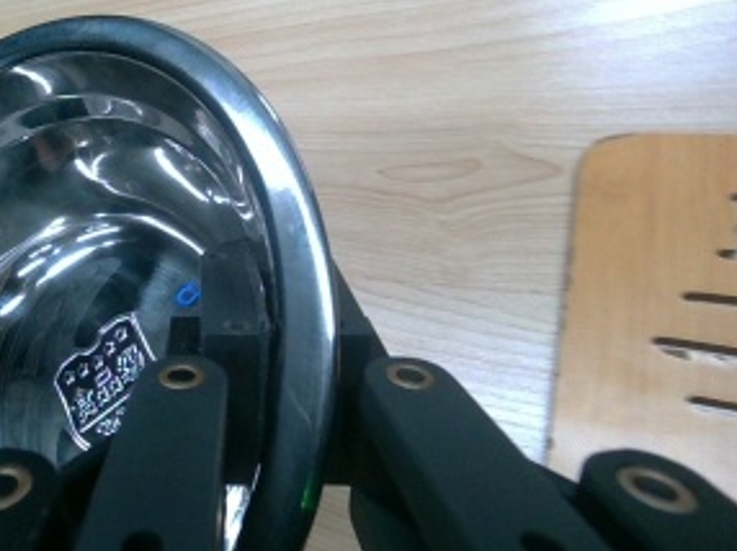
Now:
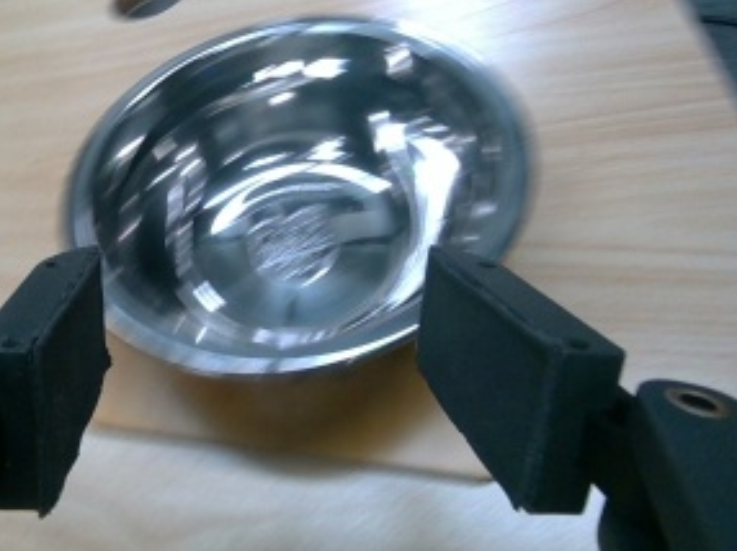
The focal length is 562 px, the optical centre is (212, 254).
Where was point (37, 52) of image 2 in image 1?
[350, 18]
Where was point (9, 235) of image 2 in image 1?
[372, 272]
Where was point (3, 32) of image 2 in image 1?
out of view
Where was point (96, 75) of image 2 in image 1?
[449, 53]
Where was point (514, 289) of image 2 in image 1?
on the gripper
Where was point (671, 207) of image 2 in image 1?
out of view
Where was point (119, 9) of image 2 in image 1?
out of view
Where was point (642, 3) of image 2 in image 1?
out of view
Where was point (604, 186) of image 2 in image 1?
out of view
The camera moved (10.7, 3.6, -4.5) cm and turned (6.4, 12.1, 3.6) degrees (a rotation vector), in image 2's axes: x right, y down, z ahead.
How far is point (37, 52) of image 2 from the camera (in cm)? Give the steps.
Same point in image 1: (350, 18)
Lens distortion: small
With the camera's turn undone = (350, 18) rotated by (-6.4, -12.1, -3.6) degrees = (214, 90)
Parallax in x = 214 - 37 = 177 px
Pixels from centre = 214 - 212 = 2 px
Depth = (focal length * move right - pixels from centre * move ahead) / parallax = (562 * 10.7 - 2 * (-4.5)) / 177 = (6013.4 - (-9)) / 177 = 6022.4 / 177 = 34.0 cm
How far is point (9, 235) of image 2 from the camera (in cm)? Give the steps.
Same point in image 1: (372, 272)
Lens distortion: small
With the camera's turn undone = (372, 272) rotated by (-6.4, -12.1, -3.6) degrees = (253, 328)
Parallax in x = 253 - 9 = 244 px
Pixels from centre = 253 - 212 = 41 px
Depth = (focal length * move right - pixels from centre * move ahead) / parallax = (562 * 10.7 - 41 * (-4.5)) / 244 = (6013.4 - (-184.5)) / 244 = 6197.9 / 244 = 25.4 cm
